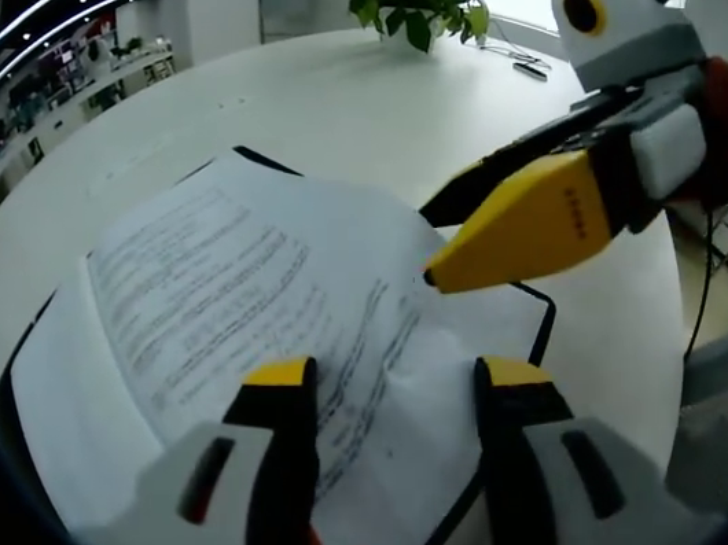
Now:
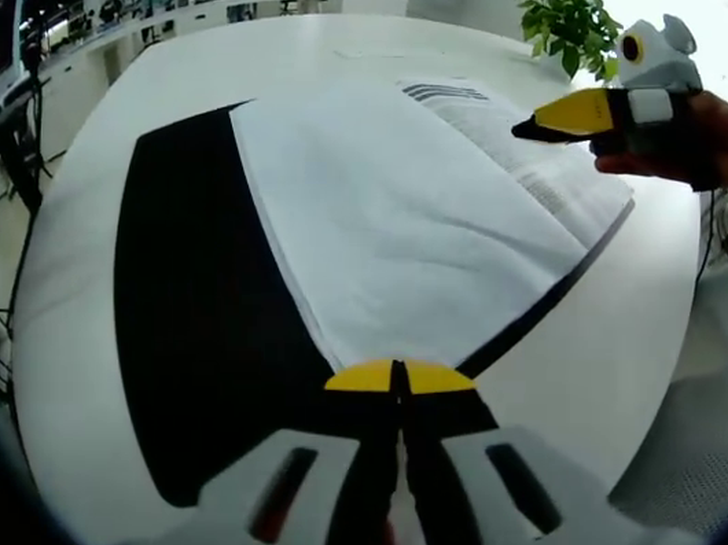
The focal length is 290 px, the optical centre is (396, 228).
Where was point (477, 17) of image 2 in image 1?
[333, 16]
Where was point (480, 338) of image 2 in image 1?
out of view
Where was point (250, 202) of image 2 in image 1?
out of view
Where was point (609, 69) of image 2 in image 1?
[475, 22]
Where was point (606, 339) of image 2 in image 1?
out of view
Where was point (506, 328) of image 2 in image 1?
out of view
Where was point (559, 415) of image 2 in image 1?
out of view
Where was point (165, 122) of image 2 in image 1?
out of view
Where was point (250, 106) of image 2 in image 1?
out of view
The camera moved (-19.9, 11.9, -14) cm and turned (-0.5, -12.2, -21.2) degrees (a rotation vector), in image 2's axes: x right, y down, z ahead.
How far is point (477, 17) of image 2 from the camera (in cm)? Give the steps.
Match in image 1: (333, 16)
Lens distortion: too large to triangulate
Estimated depth ≈ 232.3 cm
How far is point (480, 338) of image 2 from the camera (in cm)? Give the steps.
Match in image 1: out of view, so can't triangulate
Estimated depth ≈ 13.5 cm
